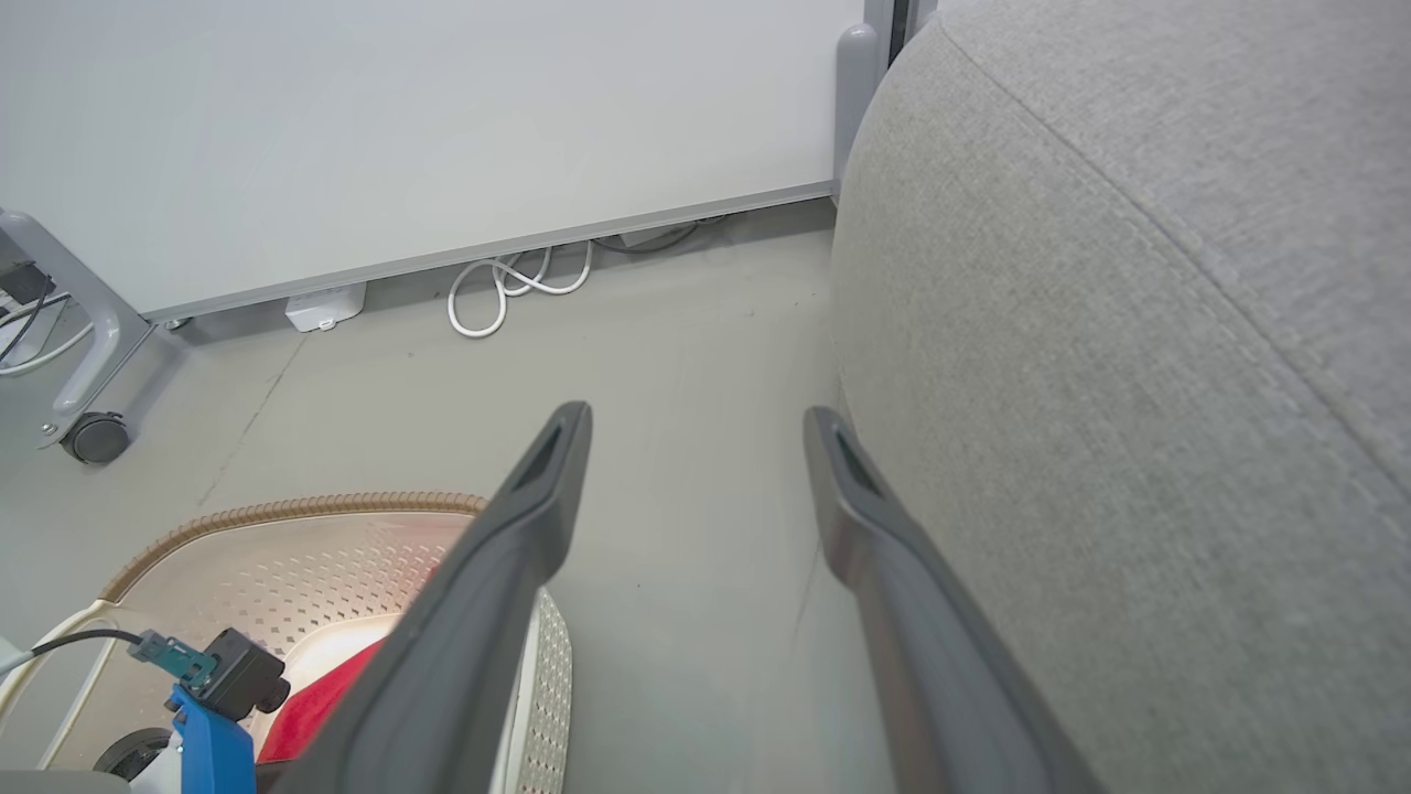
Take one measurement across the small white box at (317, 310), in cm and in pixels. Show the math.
Real size ≈ 9.8 cm
Edges: (287, 316), (363, 303)
Apparent size = √((363 - 287)² + (316 - 303)²) = 77 px
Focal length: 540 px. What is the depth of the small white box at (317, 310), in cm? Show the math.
Distance = focal length × real size / apparent size = 540 × 9.8 / 77 = 68.7 cm
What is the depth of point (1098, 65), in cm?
17.5
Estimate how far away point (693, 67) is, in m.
0.532
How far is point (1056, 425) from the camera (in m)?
0.146
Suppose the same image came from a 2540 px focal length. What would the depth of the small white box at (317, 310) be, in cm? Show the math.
Distance = focal length × real size / apparent size = 2540 × 9.8 / 77 = 323.3 cm
